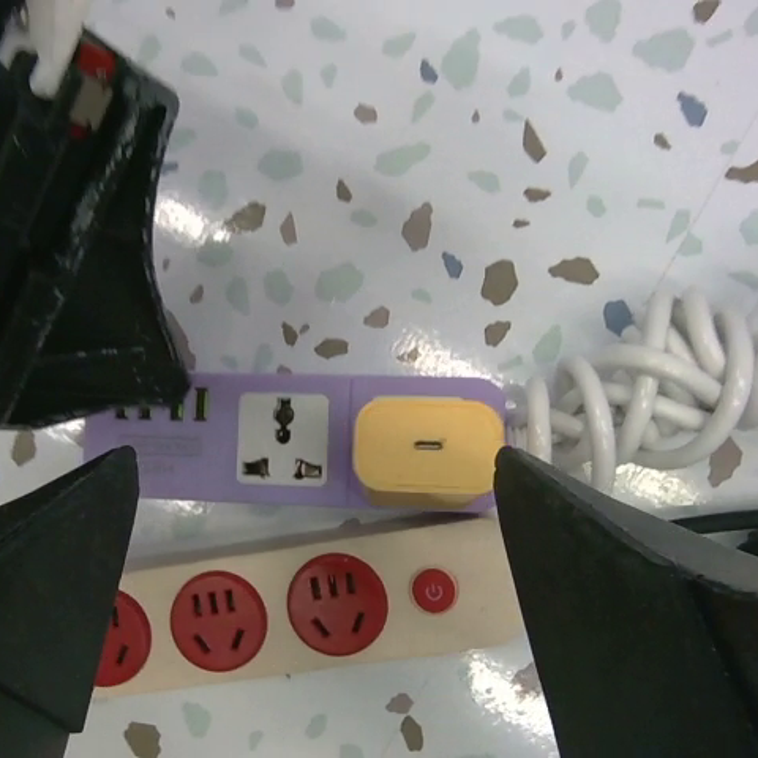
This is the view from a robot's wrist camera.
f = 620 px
If this photo were rotated 180 degrees, would the purple power strip at (253,438) end up left of centre? no
In an unmirrored copy of the camera image, which side of the yellow plug would the purple power strip at (253,438) appear on: left or right? left
